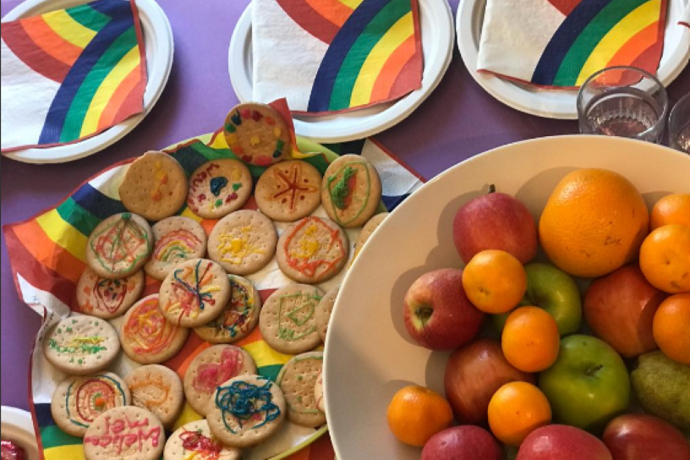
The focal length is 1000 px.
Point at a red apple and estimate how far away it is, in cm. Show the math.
Position in the image: (478, 379)
Opposite edges: (455, 416), (500, 343)
Size in pixels = sqrt((500 - 455)^2 + (416 - 343)^2) = 86 px
Actual size: about 6.2 cm
Depth = focal length * actual size / size in pixels = 1000 * 6.2 / 86 = 72.1 cm
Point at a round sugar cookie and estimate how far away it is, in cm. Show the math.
Position in the image: (86, 400)
Opposite edges: (52, 418), (124, 382)
Size in pixels = sqrt((124 - 52)^2 + (418 - 382)^2) = 80 px
Actual size: about 7.7 cm
Depth = focal length * actual size / size in pixels = 1000 * 7.7 / 80 = 96.2 cm
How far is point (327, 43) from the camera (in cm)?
111.8
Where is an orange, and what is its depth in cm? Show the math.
Position in the image: (593, 222)
Opposite edges: (554, 263), (632, 183)
Size in pixels = sqrt((632 - 554)^2 + (263 - 183)^2) = 112 px
Actual size: about 8.1 cm
Depth = focal length * actual size / size in pixels = 1000 * 8.1 / 112 = 72.3 cm
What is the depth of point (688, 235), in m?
0.696
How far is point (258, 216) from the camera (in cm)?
104.6
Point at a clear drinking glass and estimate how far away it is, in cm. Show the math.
Position in the image: (623, 104)
Opposite edges: (577, 97), (667, 111)
Size in pixels = sqrt((667 - 577)^2 + (111 - 97)^2) = 91 px
Actual size: about 8.7 cm
Depth = focal length * actual size / size in pixels = 1000 * 8.7 / 91 = 95.6 cm
